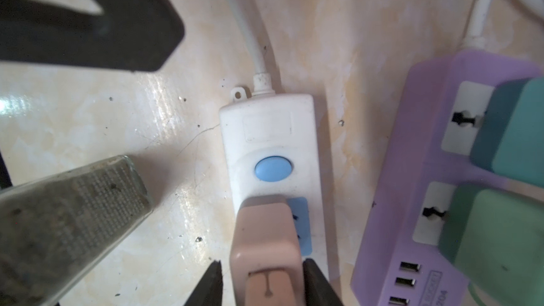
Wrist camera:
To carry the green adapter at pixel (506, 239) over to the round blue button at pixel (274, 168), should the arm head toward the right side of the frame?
no
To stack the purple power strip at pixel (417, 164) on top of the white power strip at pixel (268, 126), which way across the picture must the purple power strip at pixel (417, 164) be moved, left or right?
left
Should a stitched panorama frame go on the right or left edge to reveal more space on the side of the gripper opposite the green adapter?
left
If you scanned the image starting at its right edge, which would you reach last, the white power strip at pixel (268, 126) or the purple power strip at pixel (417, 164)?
the white power strip
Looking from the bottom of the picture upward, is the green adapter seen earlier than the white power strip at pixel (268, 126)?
yes
